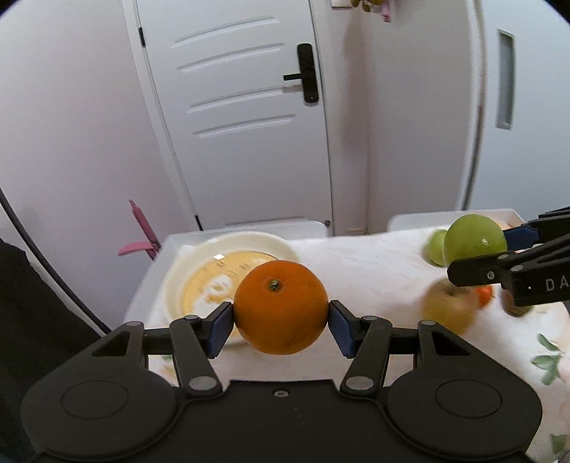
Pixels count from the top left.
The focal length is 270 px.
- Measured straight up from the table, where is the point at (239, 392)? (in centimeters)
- about 21.6 cm
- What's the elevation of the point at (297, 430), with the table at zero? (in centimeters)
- about 22.0 cm
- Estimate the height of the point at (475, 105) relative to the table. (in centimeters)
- about 21.1 cm
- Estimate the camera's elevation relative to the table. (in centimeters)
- about 28.0 cm
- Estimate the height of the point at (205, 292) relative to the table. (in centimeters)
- about 0.0 cm
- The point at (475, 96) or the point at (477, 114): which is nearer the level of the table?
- the point at (477, 114)
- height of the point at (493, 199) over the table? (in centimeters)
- about 1.6 cm
